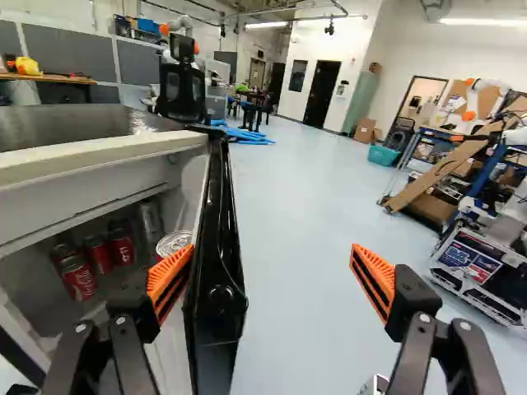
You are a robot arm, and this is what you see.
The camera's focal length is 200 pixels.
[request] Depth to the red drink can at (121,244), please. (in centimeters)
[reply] 55.1 cm
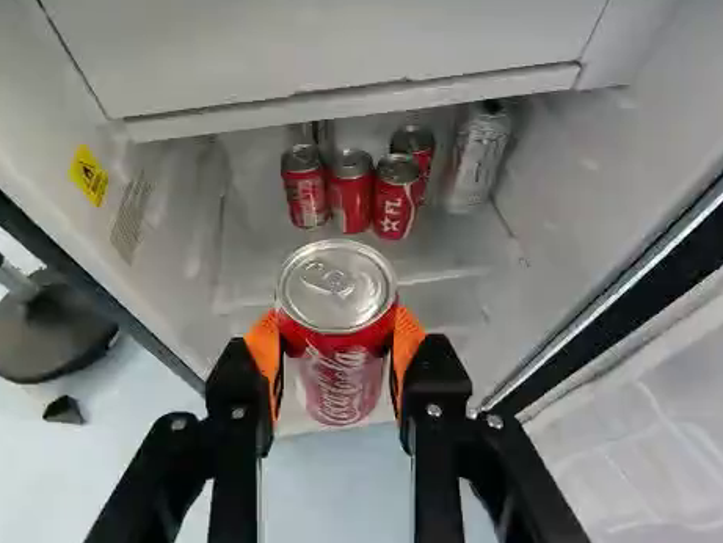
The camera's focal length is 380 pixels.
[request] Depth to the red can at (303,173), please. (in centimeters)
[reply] 44.5 cm
